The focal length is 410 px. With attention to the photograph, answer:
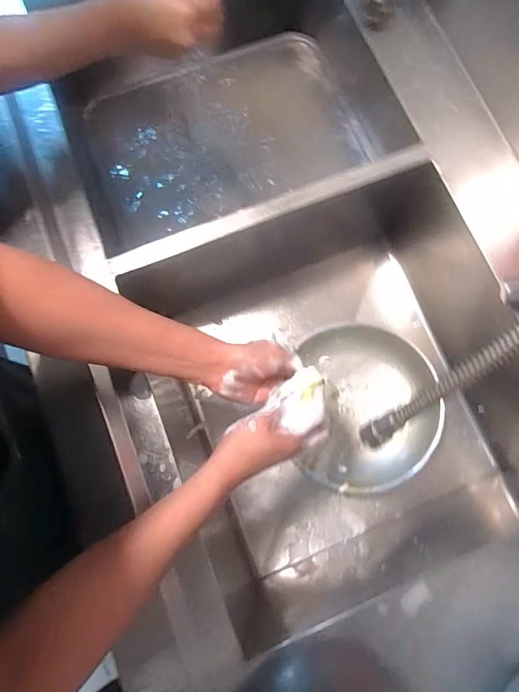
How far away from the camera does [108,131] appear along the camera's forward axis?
2.322ft

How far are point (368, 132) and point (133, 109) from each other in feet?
1.334

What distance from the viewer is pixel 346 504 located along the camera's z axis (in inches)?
25.96

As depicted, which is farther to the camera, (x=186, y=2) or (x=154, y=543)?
(x=186, y=2)

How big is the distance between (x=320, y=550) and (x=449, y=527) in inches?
8.07

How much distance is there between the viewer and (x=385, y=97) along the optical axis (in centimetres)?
65.7

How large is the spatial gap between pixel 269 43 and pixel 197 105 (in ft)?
0.584

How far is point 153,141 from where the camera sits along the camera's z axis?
708 mm

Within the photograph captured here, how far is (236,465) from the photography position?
0.407 meters

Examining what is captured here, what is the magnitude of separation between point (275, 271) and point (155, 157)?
0.910ft

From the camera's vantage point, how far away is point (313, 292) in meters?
0.735

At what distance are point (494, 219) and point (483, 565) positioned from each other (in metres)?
0.470

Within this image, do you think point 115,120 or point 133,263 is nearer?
point 133,263

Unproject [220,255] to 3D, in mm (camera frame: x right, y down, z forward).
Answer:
(-63, -152, 684)

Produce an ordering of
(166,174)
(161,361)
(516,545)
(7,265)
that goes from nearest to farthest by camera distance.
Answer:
(7,265)
(161,361)
(516,545)
(166,174)

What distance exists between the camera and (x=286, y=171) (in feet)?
2.237

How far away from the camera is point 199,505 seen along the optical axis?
0.383 m

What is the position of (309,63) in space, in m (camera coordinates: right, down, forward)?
(0.091, -0.507, 0.723)

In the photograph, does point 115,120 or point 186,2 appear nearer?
point 186,2

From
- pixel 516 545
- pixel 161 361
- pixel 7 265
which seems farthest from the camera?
pixel 516 545

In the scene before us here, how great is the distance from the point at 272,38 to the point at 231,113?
0.167m

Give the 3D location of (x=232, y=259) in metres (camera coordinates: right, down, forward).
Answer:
(-0.044, -0.147, 0.696)

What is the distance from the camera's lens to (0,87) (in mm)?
409
